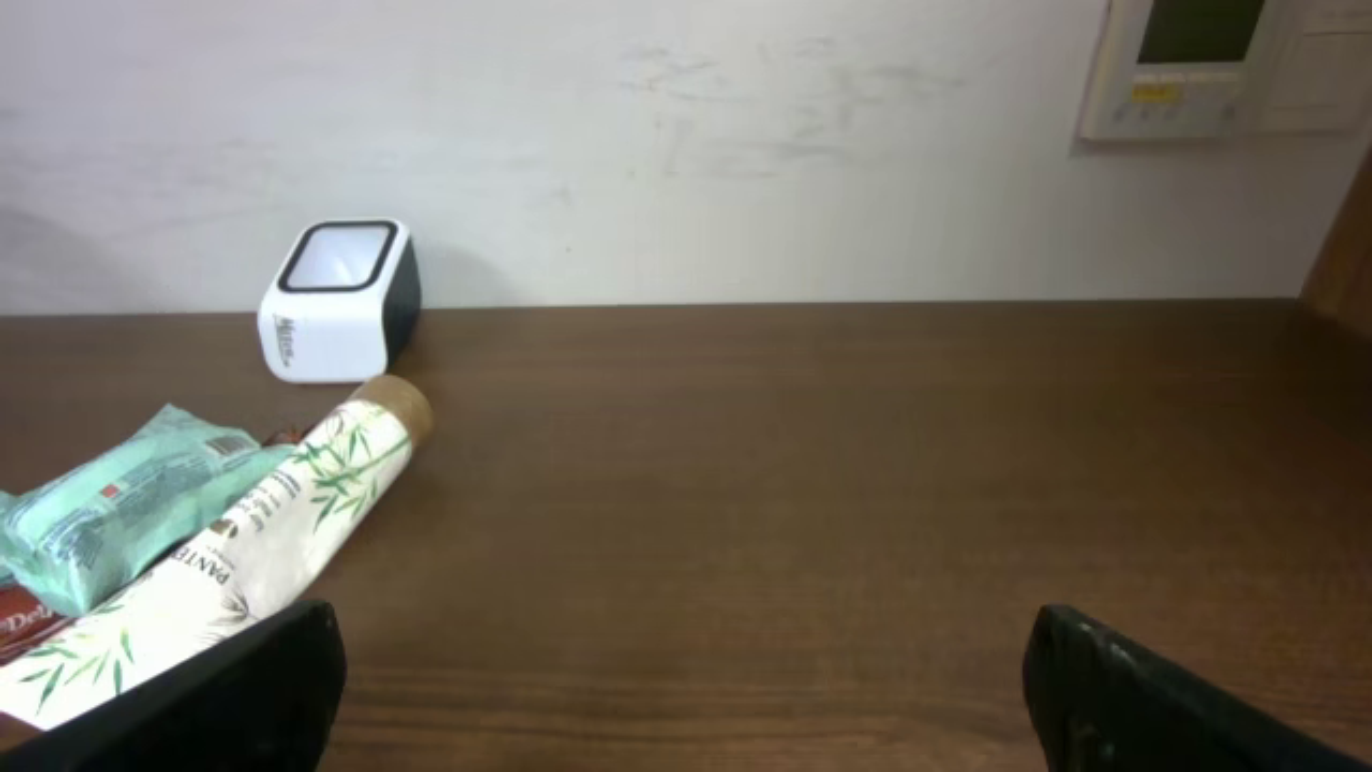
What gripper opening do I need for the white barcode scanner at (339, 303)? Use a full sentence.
The physical width of the white barcode scanner at (339, 303) comes out to 12 centimetres.
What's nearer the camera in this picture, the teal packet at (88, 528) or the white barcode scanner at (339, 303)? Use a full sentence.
Between the teal packet at (88, 528) and the white barcode scanner at (339, 303), the lens is nearest to the teal packet.
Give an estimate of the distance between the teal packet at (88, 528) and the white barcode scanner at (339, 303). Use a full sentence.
The 3D distance between the teal packet at (88, 528) and the white barcode scanner at (339, 303) comes to 24 centimetres.
